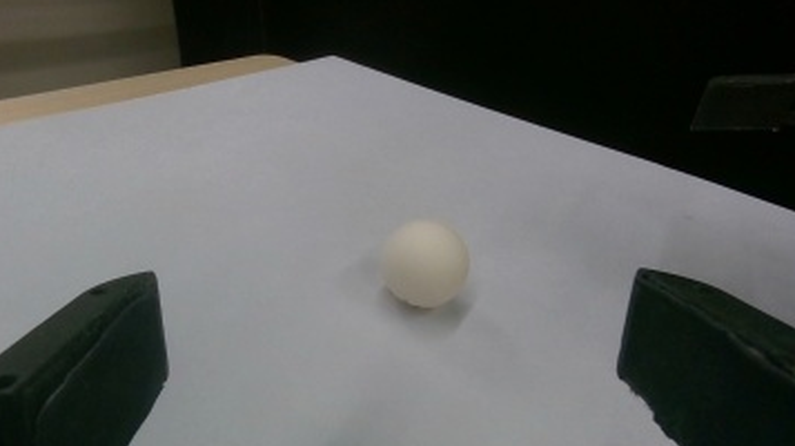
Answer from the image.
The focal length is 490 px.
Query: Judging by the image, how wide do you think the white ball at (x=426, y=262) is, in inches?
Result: Approx. 1.5 in.
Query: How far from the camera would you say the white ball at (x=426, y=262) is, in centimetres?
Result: Approx. 20.5 cm.
